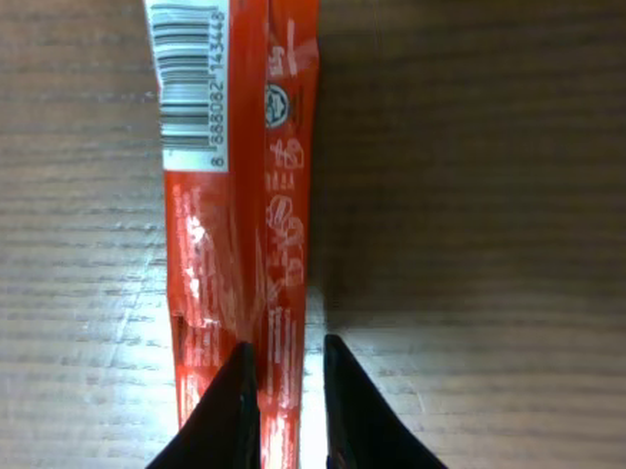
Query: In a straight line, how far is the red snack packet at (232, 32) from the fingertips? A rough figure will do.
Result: 7 centimetres
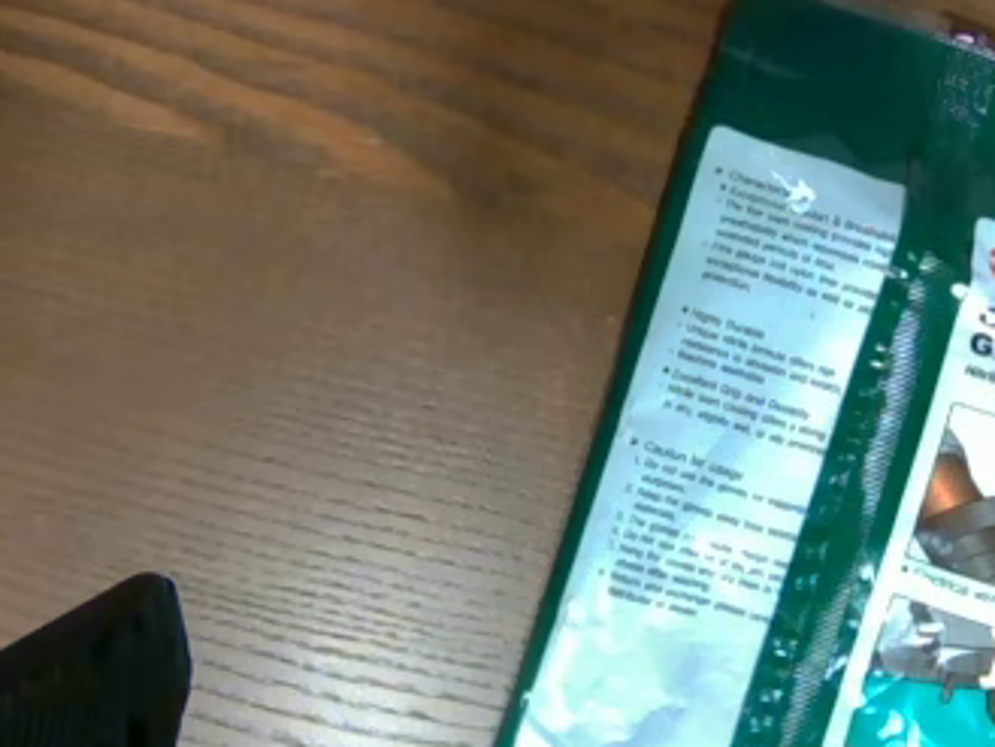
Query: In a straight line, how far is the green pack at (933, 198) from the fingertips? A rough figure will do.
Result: 18 centimetres
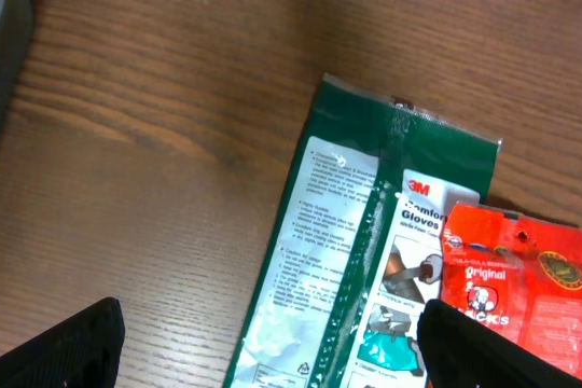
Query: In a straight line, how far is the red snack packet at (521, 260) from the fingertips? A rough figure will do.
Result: 21 centimetres
